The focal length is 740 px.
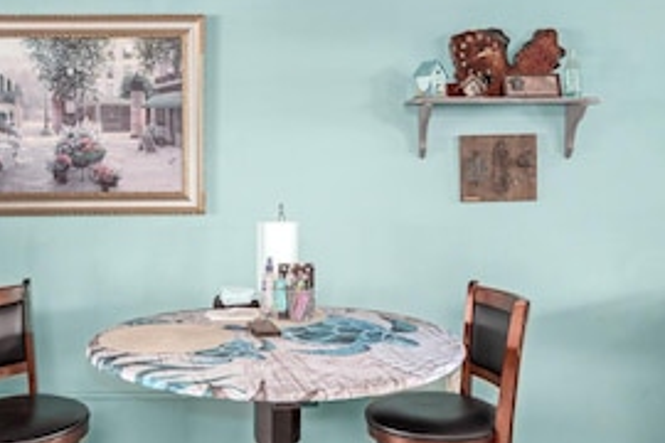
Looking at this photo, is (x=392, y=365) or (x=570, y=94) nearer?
(x=392, y=365)

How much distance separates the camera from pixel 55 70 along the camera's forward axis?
293 cm

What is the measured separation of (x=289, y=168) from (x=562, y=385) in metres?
1.44

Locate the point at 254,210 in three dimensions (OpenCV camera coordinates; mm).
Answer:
(-326, -50, 3035)

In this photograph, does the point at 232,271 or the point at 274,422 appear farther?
the point at 232,271

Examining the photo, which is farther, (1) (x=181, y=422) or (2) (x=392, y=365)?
(1) (x=181, y=422)

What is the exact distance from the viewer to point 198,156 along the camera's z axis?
2.98 metres

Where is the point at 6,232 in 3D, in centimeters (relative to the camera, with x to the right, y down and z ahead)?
(-134, 4, 296)

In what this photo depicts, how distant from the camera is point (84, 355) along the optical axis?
118 inches

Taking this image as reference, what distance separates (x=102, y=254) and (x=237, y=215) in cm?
58

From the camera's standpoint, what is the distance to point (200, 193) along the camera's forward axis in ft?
9.84

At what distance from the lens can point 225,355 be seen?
205 centimetres

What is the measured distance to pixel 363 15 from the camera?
9.88 ft

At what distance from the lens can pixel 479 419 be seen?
2277 mm

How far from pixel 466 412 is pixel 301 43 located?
157 centimetres

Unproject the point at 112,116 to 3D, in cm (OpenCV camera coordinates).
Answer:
(-90, -43, 295)

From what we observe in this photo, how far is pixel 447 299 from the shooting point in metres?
3.11

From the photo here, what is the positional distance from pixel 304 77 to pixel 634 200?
1.45m

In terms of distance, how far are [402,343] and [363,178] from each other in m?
1.00

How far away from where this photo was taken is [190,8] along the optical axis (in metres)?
2.96

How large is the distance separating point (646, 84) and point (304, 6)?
1449mm
